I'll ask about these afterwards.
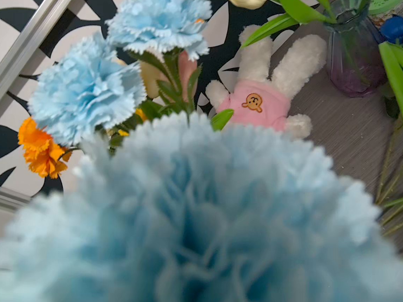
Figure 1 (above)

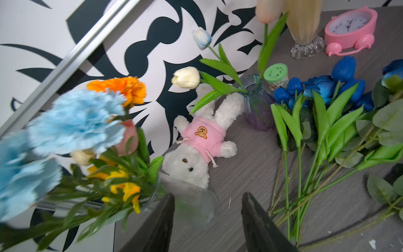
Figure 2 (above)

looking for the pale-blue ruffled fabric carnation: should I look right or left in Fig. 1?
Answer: Left.
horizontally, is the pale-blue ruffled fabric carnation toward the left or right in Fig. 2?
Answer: Left.
